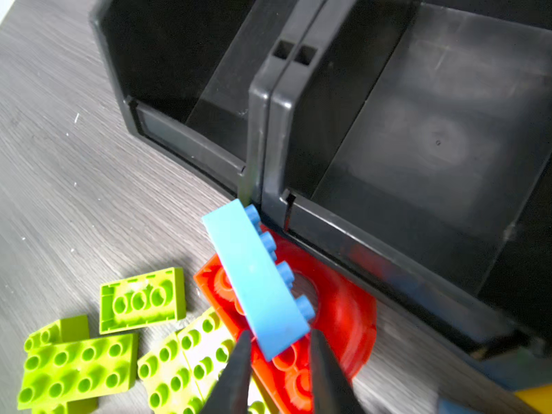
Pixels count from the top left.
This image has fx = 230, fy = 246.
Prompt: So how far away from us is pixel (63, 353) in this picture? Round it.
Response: 0.16 metres

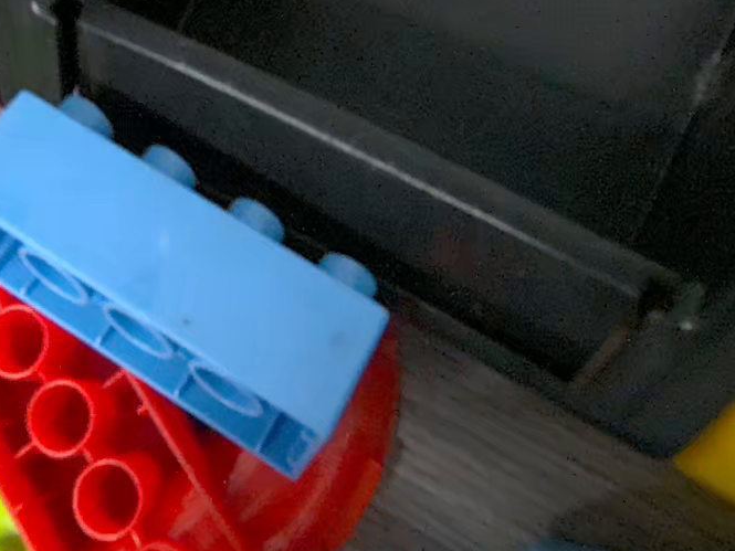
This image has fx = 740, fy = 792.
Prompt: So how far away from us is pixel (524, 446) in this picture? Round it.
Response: 0.14 metres

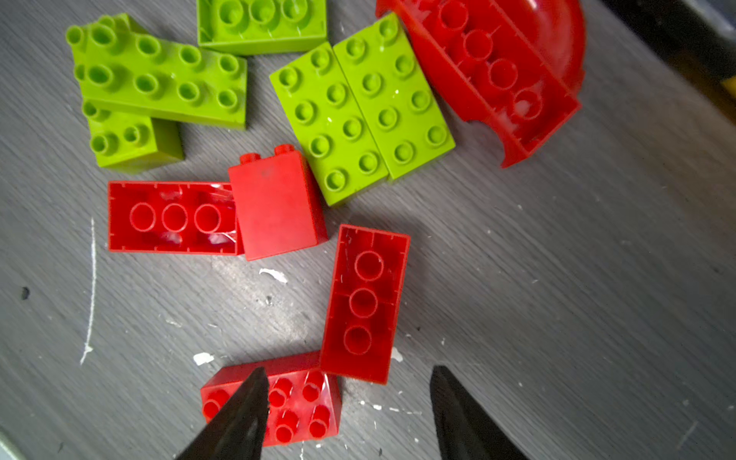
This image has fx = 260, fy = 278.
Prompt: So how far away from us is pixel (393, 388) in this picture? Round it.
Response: 0.14 metres

